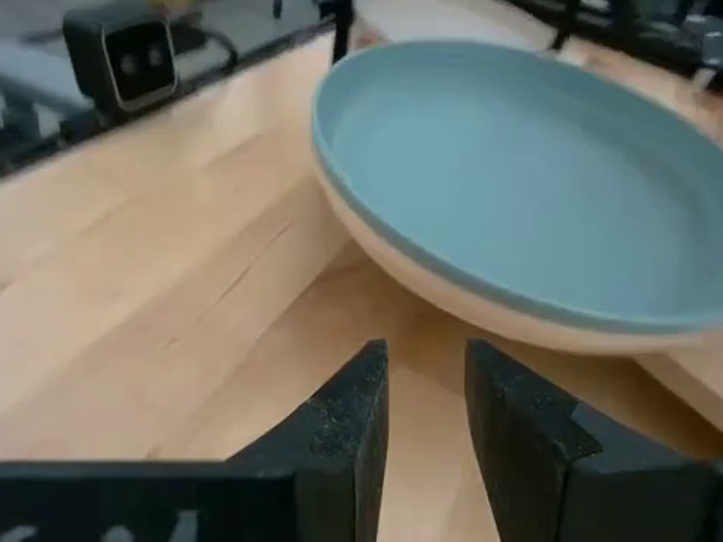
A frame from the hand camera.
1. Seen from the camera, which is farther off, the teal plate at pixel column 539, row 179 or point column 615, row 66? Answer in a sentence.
Ranking the teal plate at pixel column 539, row 179 and point column 615, row 66 by depth, the farther comes out as point column 615, row 66.
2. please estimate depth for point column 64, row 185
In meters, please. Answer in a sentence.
Judging by eye, point column 64, row 185 is 0.240 meters from the camera.
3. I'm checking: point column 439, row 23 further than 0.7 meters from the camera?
No.
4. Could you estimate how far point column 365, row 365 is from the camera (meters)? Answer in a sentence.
The estimated depth of point column 365, row 365 from the camera is 0.090 meters.
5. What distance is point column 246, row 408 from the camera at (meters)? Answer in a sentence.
The estimated depth of point column 246, row 408 from the camera is 0.174 meters.
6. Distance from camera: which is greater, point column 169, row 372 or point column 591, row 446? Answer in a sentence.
Comparing how far point column 169, row 372 and point column 591, row 446 are from the camera, the farther is point column 169, row 372.
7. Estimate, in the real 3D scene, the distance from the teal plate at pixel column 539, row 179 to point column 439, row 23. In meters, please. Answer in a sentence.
The direct distance between the teal plate at pixel column 539, row 179 and point column 439, row 23 works out to 0.302 meters.
